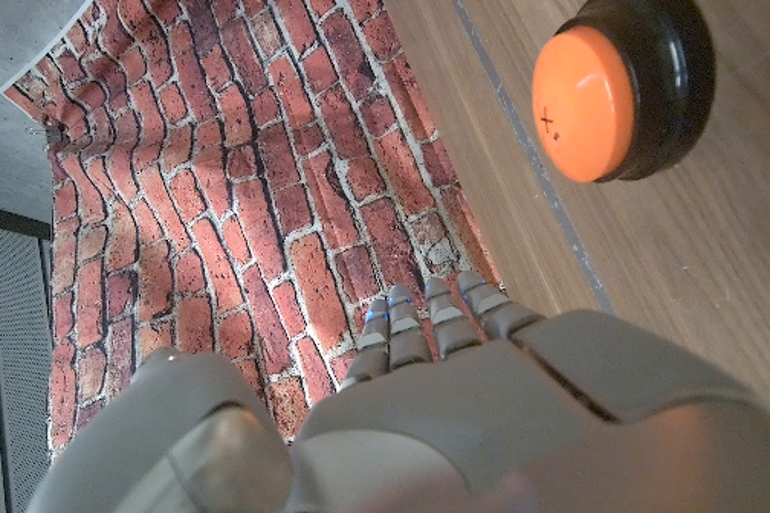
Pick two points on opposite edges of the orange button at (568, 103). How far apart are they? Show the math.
Actual span ≈ 5.0 cm
Endpoints: (533, 103), (633, 103)
Span in pixels = 633 - 533 = 100 px
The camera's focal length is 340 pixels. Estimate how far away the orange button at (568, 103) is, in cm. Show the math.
Depth = focal length × actual span / span in pixels = 340 × 5.0 / 100 = 17.0 cm
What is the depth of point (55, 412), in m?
0.625
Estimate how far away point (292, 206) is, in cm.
60.9
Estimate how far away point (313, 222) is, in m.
0.595
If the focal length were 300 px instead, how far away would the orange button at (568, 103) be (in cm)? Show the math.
Depth = focal length × actual span / span in pixels = 300 × 5.0 / 100 = 15.0 cm
